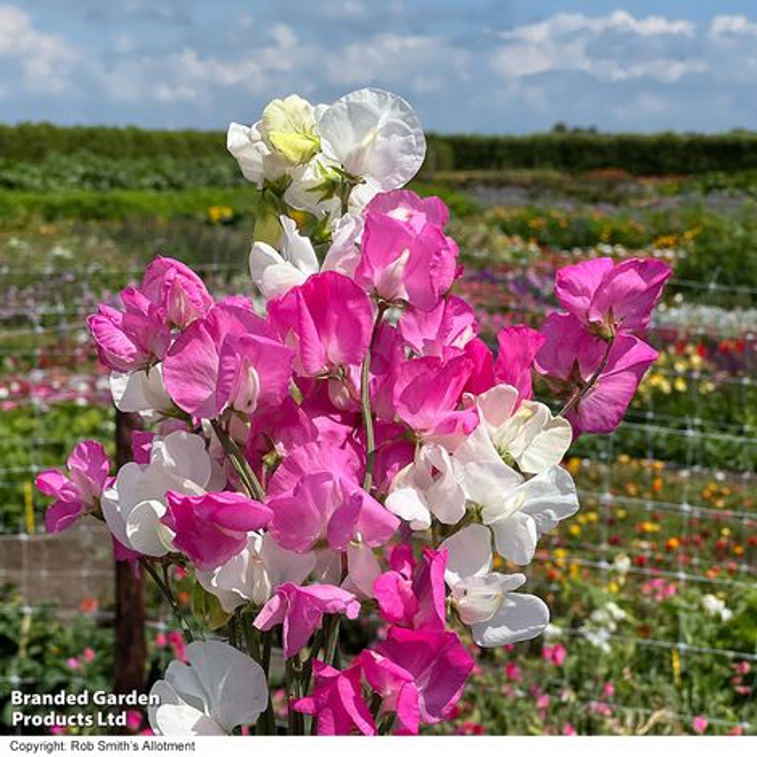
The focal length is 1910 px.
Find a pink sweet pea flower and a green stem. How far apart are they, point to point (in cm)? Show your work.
Pink sweet pea flower: pixel (326, 501), depth ≈ 71.9 cm
Green stem: pixel (368, 401), depth ≈ 74.7 cm
Offset across the image ≈ 4.0 cm
Depth offset = 74.7 − 71.9 = 2.8 cm
Total distance = √(offset across the image² + depth offset²) = √(4.0² + 2.8²) = 4.9 cm
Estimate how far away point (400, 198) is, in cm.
79.3
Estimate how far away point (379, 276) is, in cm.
76.6
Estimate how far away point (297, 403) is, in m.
0.781
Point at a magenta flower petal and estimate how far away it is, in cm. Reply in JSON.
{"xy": [213, 525], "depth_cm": 71.9}
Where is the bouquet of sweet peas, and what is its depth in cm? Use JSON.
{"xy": [347, 437], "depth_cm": 76.3}
